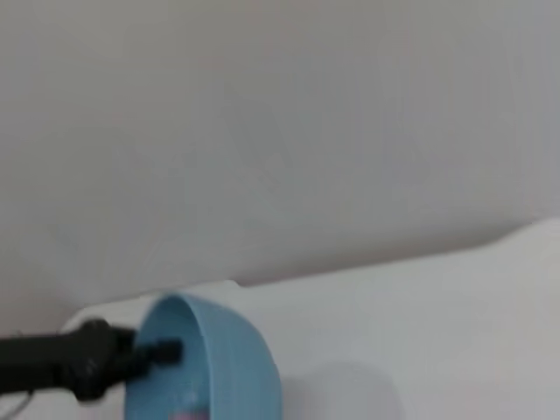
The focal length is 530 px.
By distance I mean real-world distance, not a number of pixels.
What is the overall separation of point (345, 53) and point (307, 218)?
20.4 centimetres

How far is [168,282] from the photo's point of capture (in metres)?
0.775

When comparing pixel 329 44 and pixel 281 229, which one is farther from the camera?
pixel 281 229

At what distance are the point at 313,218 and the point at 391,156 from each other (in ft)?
0.418

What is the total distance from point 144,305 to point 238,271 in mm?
180

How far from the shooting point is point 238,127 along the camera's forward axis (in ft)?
1.738

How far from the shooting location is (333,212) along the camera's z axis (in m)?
0.569

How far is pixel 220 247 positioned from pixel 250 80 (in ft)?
0.843

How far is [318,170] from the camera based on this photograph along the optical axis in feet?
1.757

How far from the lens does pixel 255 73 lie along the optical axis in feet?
1.583

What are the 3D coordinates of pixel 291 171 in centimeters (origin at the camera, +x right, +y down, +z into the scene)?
(0.6, -4.2, 54.7)

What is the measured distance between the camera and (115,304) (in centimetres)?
86.1

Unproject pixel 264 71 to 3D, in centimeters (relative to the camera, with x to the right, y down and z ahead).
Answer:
(-1.9, -12.6, 47.8)

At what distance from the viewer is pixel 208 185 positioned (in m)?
0.598

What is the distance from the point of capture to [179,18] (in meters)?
0.468

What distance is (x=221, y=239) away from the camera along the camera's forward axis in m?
0.664

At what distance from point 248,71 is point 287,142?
0.080m

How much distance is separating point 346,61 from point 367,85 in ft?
0.090

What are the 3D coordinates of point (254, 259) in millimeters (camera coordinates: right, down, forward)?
(-40, 61, 671)
